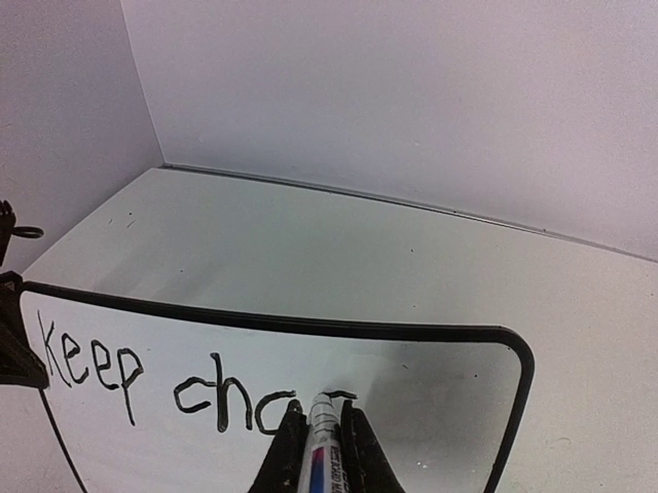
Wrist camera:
depth of the white marker at (324, 431)
Roughly is fine. Answer: about 80 mm
Estimate the distance from the camera to the point at (543, 258). Roughly is fine. Answer: about 423 mm
Of the point at (442, 461) and the point at (357, 251), which one is farther from the camera? Answer: the point at (357, 251)
The point at (515, 295) — depth? Roughly is fine. Answer: about 385 mm
Which object has the greater depth, the point at (444, 49) or the point at (301, 397)? Answer: the point at (444, 49)
